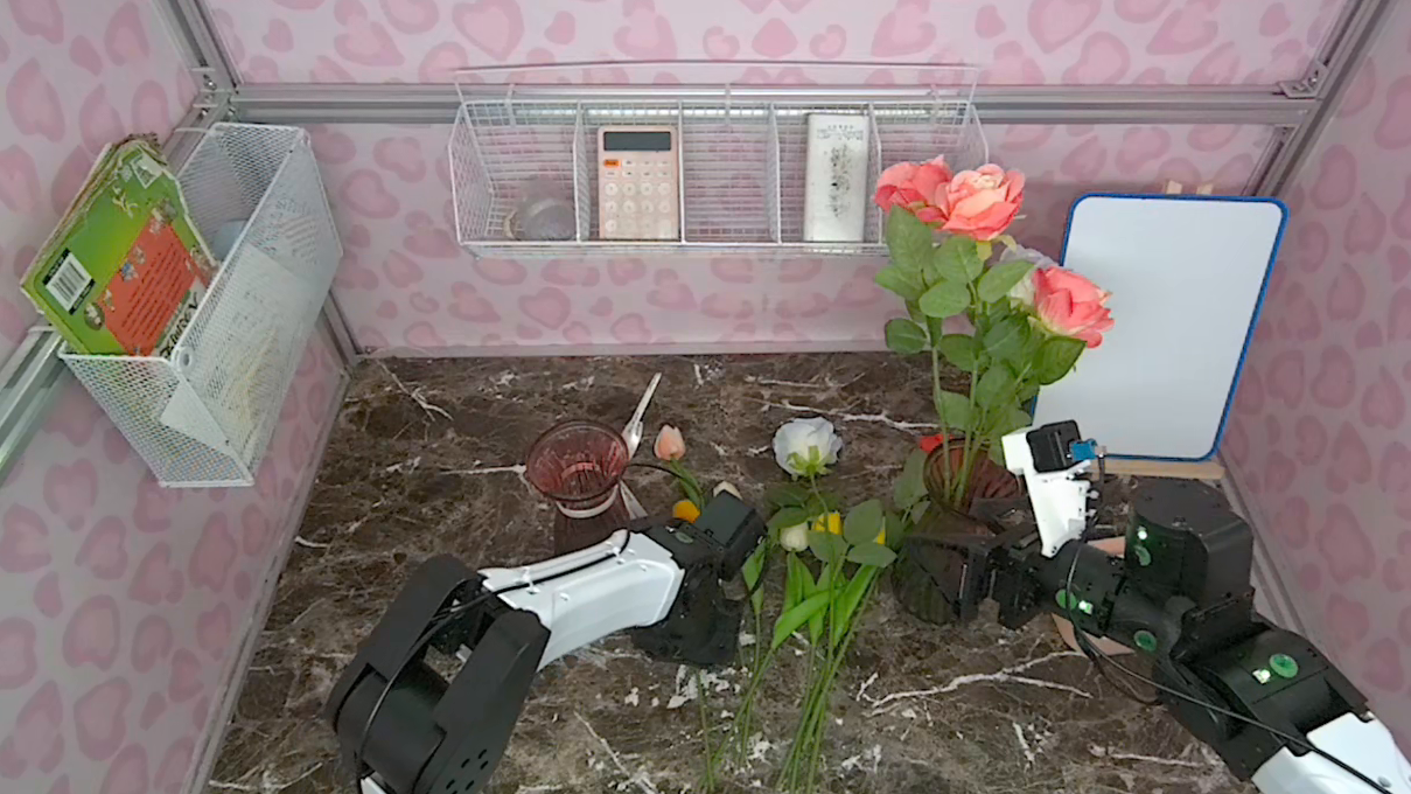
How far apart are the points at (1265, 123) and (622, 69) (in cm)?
73.9
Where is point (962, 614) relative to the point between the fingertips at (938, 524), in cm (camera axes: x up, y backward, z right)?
-5.5, 8.6, -0.5
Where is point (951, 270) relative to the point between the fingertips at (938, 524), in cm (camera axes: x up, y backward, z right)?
21.4, -2.1, 1.6
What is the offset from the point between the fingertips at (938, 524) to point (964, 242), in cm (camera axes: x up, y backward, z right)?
23.2, 0.5, 2.0
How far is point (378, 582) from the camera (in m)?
1.01
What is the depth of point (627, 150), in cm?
95.3
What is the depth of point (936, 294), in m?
0.76
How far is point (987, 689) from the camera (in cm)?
92.1
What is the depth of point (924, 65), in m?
0.96
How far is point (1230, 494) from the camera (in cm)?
110.2
